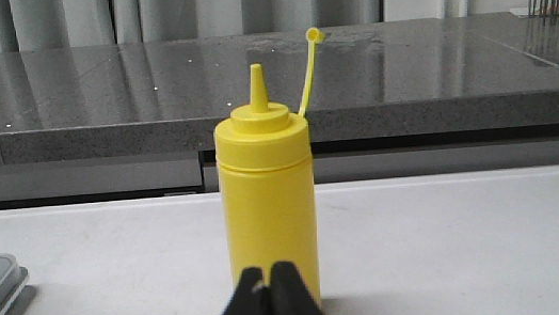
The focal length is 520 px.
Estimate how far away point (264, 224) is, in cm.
32.7
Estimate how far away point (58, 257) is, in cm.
52.7
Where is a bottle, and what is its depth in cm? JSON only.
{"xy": [265, 161], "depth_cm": 31.3}
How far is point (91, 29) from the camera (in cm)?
117.1
